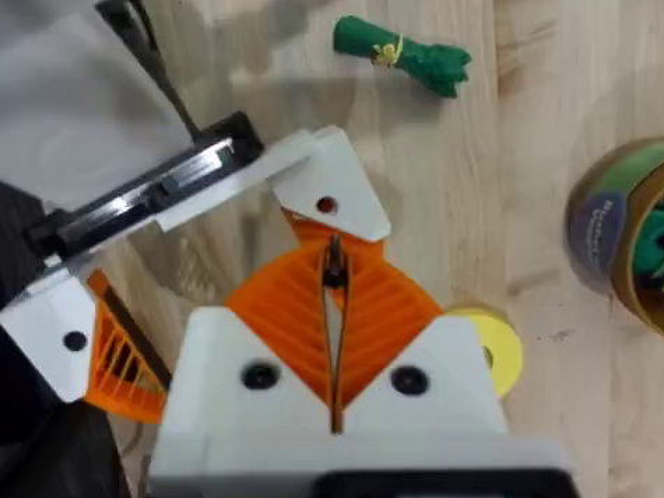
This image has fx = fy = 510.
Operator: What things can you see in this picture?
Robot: There are orange and white gripper parts, a green bundle with a yellow tie, a yellow disc and a round container on a wooden surface.
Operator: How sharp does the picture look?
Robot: It's rather soft and slightly blurry, especially along the bottom edge.
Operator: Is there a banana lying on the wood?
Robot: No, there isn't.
Operator: Which is nearer in depth, point <571, 112> or point <87, 79>? Reply in plain English.
Robot: Point <87, 79> is the nearer one.
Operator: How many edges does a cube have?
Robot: Twelve.
Operator: Please tell me the depth of point <104, 172> as seen from the camera. Reply in plain English.
Robot: Roughly 18.2 cm.
Operator: What's the front-to-back distance from point <87, 283> to the point located at <404, 51>, relative to the camera? Reply in plain English.
Robot: Estimated 12.9 cm.
Operator: Tell me the depth offset from point <414, 420> to point <99, 479>. Reply in plain English.
Robot: By about 138.7 cm.
